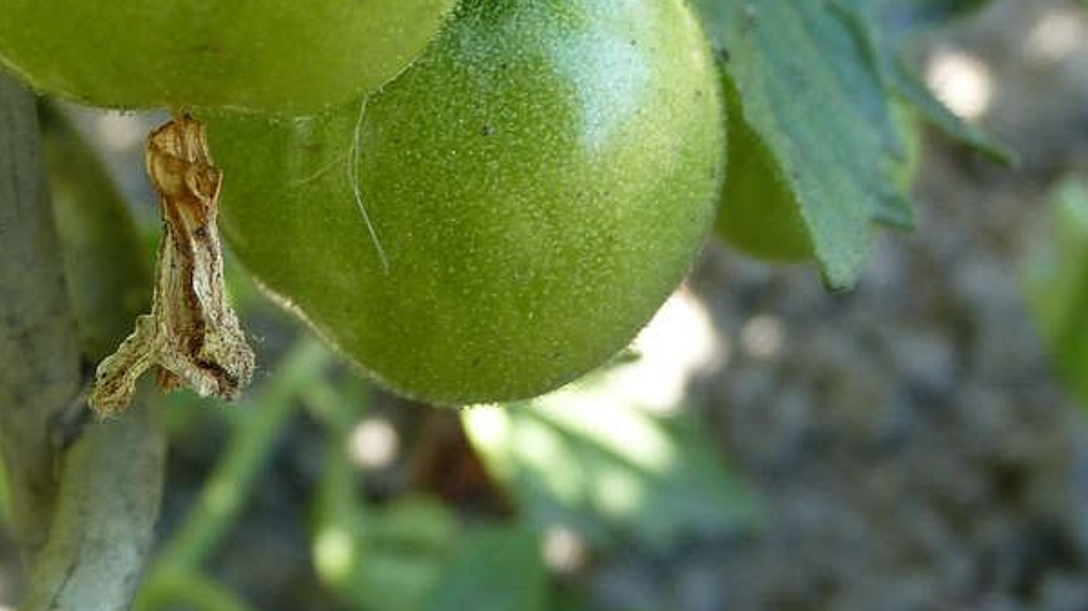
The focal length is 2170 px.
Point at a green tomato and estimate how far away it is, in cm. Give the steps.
Position in the image: (495, 184)
Edge pixels: (300, 310), (706, 49)
Apparent size = sqrt((706 - 300)^2 + (310 - 49)^2) = 483 px
Physical size ≈ 3.7 cm
Depth = focal length * physical size / apparent size = 2170 * 3.7 / 483 = 16.6 cm
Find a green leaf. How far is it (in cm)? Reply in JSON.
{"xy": [796, 44], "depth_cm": 21.2}
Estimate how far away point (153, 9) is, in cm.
12.8
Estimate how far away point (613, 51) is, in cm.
16.6
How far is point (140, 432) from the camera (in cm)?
17.3
